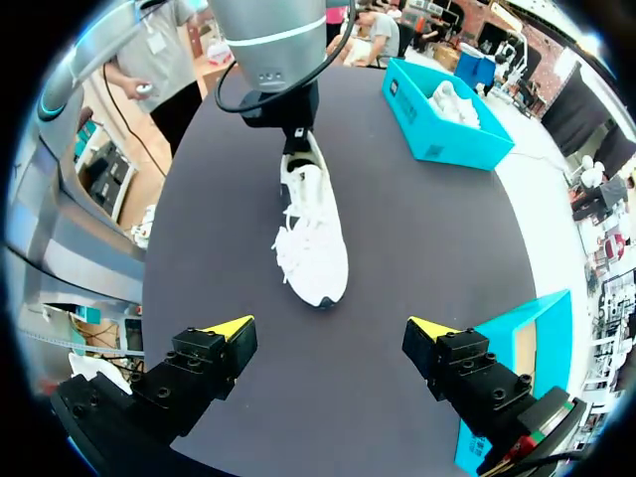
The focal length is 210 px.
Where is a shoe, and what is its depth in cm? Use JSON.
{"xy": [310, 247], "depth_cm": 29.2}
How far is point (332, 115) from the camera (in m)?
0.50
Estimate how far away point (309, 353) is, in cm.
30.4
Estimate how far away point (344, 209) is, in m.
0.40
